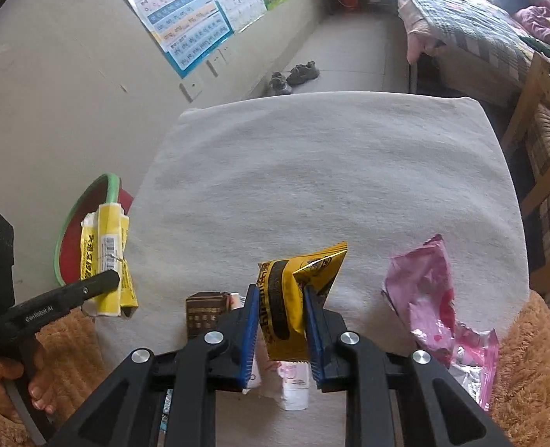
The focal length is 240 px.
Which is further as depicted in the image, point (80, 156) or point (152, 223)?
point (80, 156)

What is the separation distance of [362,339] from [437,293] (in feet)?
0.36

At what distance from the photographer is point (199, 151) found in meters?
0.34

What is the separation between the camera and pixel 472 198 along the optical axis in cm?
18.7

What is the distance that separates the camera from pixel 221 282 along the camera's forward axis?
0.24 metres

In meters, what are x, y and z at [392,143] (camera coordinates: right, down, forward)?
(0.136, -0.095, 0.246)

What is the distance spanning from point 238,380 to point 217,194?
252 mm

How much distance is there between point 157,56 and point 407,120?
75.5 cm

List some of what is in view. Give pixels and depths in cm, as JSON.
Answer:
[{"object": "pink bag", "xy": [431, 302], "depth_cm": 13.9}, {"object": "white mat", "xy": [330, 182], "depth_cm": 24.9}, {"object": "yellow-and-black snack packet", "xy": [292, 294], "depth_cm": 11.1}, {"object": "brown pack", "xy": [203, 312], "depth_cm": 20.4}]

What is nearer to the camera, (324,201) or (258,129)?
(324,201)

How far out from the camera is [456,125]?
8.96 inches

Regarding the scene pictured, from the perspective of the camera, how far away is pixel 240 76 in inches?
37.56

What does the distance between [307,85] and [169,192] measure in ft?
3.43

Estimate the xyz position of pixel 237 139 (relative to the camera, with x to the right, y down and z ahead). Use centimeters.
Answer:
(-5.4, -12.1, 32.7)

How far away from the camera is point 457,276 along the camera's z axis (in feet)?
0.54

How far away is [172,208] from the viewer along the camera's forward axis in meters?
0.31

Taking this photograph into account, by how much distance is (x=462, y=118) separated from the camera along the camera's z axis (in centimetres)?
22.9

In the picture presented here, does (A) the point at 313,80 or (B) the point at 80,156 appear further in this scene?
(A) the point at 313,80
